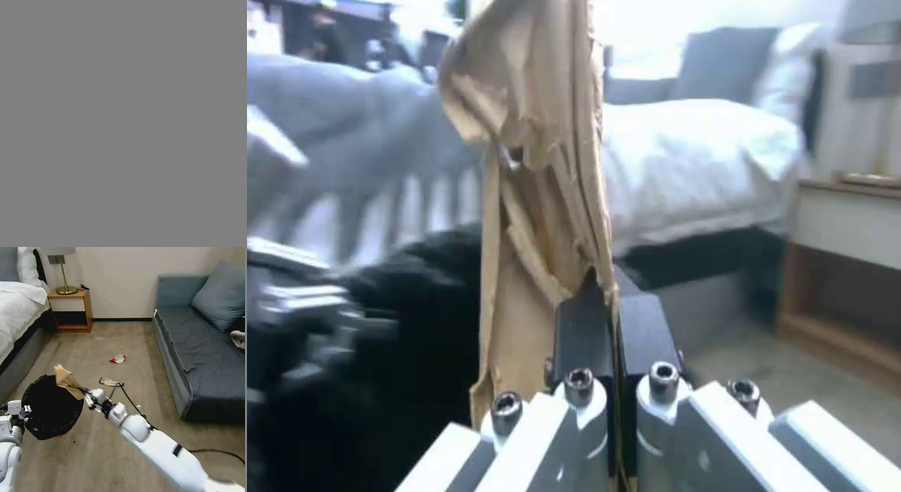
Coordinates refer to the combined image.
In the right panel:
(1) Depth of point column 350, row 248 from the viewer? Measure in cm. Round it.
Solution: Approx. 57 centimetres
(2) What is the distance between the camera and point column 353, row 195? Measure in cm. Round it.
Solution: Approx. 57 centimetres
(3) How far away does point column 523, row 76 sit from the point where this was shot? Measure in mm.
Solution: Approx. 130 millimetres
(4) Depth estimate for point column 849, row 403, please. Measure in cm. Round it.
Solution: Approx. 103 centimetres
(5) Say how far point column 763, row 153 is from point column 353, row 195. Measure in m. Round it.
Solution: Approx. 1.05 metres
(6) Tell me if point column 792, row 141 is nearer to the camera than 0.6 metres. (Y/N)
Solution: N
